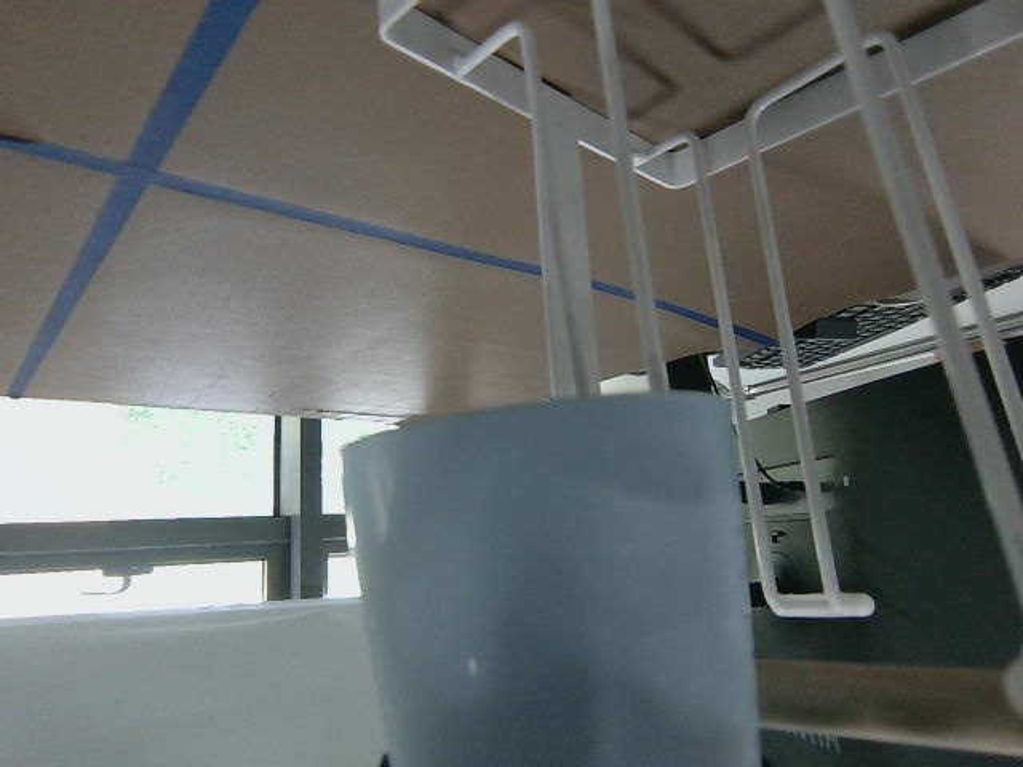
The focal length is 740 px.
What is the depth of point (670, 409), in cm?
9.8
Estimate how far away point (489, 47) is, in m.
0.188
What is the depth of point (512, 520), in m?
0.092
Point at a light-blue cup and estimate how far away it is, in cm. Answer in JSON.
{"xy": [552, 555], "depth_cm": 9.2}
